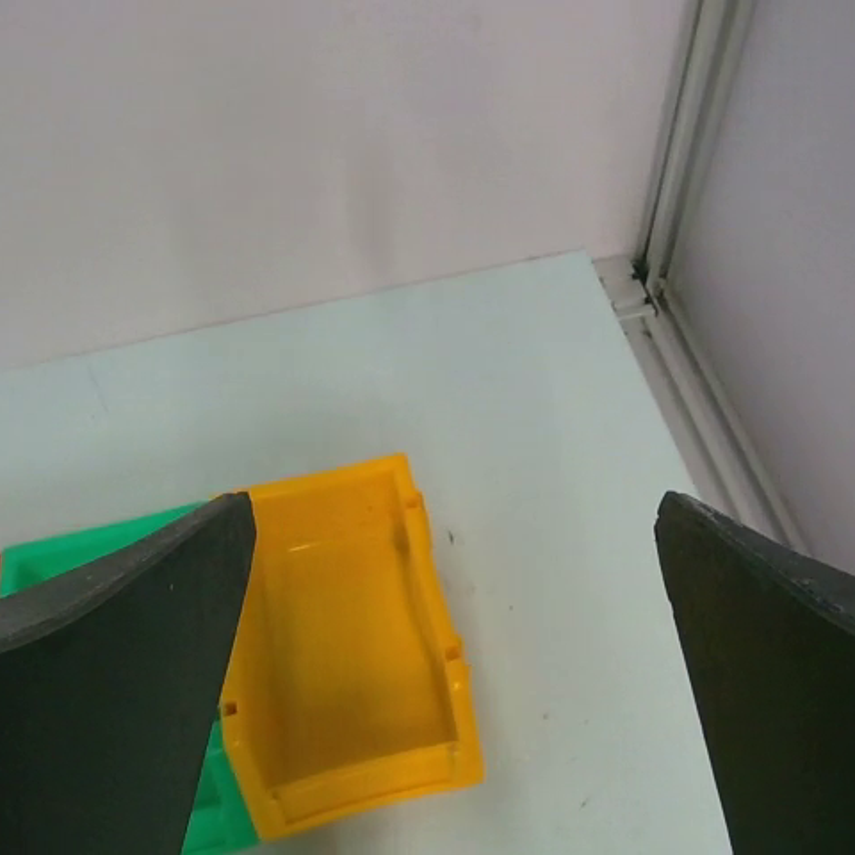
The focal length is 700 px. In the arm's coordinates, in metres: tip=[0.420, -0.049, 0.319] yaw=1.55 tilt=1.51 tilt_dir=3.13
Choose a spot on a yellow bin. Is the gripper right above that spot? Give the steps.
Yellow bin: at (344, 651)
Where the gripper would land: (500, 771)
Offset right in the image ~ -0.094 m
Offset up in the image ~ 0.069 m
Image right, in the arm's axes = (cos(yaw), sin(yaw)) = (cos(1.55), sin(1.55)) = (0.021, 1.000)
Image up, in the arm's axes = (-sin(yaw), cos(yaw)) = (-1.000, 0.021)
Move = offset right * image right + offset up * image up = -0.094 * (0.021, 1.000) + 0.069 * (-1.000, 0.021) = (-0.071, -0.093) m
New position = tip + move = (0.420, -0.049) + (-0.071, -0.093) = (0.349, -0.142) m
Distance to move = sqrt((-0.071)**2 + (-0.093)**2) = 0.117 m
Lined up (within 0.02 m)? 0.117 >= 0.02, so no
